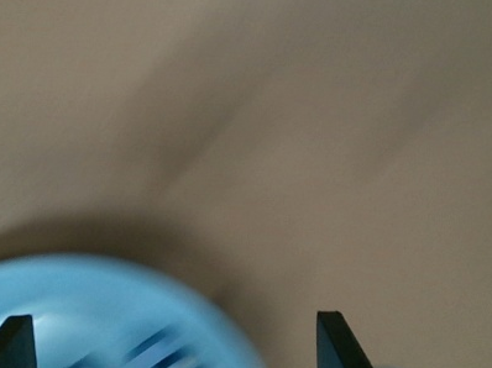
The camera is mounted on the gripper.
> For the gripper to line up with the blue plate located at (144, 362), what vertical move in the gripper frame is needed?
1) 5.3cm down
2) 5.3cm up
1
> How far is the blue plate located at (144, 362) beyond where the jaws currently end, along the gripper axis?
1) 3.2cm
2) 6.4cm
2
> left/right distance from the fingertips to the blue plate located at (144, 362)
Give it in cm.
2.0cm to the left
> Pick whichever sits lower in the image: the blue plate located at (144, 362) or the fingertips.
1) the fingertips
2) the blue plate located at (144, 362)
2
